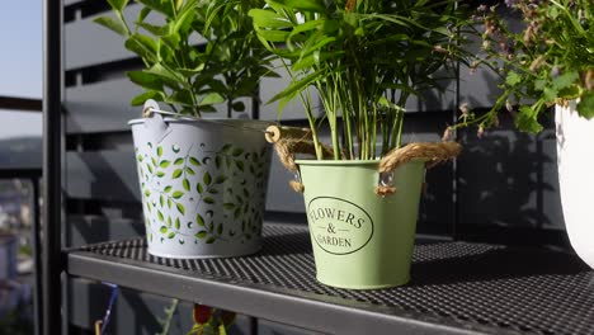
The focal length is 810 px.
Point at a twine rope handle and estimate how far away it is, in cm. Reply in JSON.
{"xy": [413, 154], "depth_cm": 71.0}
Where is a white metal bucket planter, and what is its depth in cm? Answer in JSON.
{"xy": [202, 185], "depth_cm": 88.1}
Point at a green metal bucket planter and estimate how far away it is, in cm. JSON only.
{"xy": [361, 222], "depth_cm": 72.1}
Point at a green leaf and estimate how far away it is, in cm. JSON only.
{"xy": [298, 86], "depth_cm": 70.8}
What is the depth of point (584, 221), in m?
0.698
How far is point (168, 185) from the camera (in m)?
0.886
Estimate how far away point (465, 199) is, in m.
1.008
